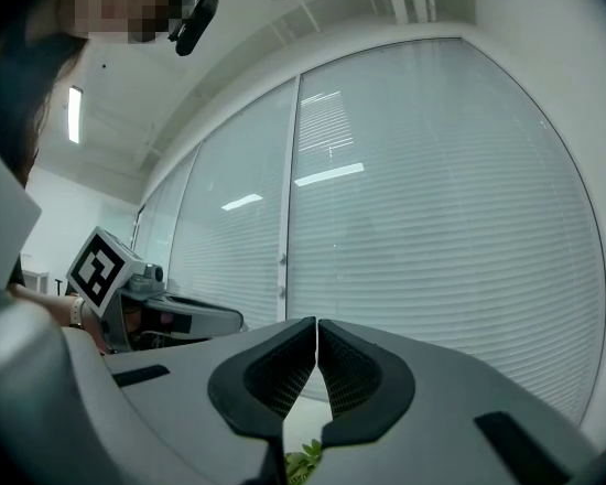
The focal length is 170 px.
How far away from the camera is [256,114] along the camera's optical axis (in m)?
0.921

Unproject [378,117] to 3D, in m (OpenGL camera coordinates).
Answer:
(0.273, 0.464, -0.483)

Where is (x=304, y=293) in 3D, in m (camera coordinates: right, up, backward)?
(0.004, -0.155, -0.490)

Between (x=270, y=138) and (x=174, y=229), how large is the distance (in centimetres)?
98.2

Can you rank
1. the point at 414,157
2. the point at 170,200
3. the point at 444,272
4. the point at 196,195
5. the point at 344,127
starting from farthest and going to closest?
the point at 170,200, the point at 196,195, the point at 344,127, the point at 414,157, the point at 444,272

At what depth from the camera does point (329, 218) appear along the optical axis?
0.500 metres

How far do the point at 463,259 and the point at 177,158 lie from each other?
2.479 meters

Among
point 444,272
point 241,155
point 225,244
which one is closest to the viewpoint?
point 444,272

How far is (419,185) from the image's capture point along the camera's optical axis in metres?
0.381

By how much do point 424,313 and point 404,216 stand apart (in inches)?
9.88

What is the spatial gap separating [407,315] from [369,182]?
385 mm

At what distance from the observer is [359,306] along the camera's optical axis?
0.403m

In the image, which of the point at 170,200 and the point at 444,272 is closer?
the point at 444,272

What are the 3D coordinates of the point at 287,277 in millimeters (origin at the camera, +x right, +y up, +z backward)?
(-52, -112, -528)

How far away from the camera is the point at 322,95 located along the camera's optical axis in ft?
2.159

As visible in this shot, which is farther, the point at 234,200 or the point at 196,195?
the point at 196,195

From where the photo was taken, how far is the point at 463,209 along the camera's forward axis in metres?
0.310

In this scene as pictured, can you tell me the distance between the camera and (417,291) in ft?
1.115

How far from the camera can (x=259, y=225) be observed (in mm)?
647

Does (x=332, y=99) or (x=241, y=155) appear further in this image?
(x=241, y=155)

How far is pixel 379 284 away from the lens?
39.0cm

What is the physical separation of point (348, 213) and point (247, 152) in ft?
2.301

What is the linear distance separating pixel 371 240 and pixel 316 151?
408 millimetres
